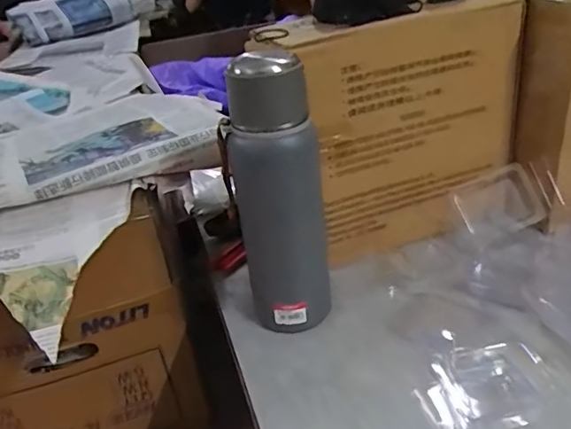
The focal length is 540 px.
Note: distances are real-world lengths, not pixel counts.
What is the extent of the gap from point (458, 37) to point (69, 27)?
3.831ft

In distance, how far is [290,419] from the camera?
0.465 m

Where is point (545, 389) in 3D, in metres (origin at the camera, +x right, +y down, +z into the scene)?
(0.229, 0.154, 0.472)

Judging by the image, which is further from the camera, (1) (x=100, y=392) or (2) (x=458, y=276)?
(1) (x=100, y=392)

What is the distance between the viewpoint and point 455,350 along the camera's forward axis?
51.5 centimetres

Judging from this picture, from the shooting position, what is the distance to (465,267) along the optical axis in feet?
2.050

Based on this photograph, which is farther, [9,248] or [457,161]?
[457,161]

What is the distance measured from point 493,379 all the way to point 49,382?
53.1 centimetres

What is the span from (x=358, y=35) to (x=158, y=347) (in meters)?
0.460

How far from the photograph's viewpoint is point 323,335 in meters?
0.555

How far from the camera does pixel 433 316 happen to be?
0.558 meters

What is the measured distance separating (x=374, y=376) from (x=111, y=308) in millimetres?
330

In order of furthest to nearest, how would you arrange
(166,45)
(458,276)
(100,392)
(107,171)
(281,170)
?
(166,45)
(100,392)
(458,276)
(107,171)
(281,170)

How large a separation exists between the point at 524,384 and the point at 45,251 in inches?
17.97

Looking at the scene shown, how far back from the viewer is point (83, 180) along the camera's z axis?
1.821ft

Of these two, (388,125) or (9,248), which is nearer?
(9,248)

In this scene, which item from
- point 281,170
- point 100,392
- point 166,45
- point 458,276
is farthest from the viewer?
point 166,45

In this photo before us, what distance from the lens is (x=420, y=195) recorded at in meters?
0.654

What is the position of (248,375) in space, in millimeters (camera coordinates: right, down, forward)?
(-35, 152, 510)

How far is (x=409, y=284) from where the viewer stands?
1.978 feet

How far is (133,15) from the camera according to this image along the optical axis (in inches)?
54.89

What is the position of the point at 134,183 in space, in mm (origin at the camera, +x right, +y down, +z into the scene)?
(-159, -33, 563)

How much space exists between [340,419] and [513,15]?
0.452 meters
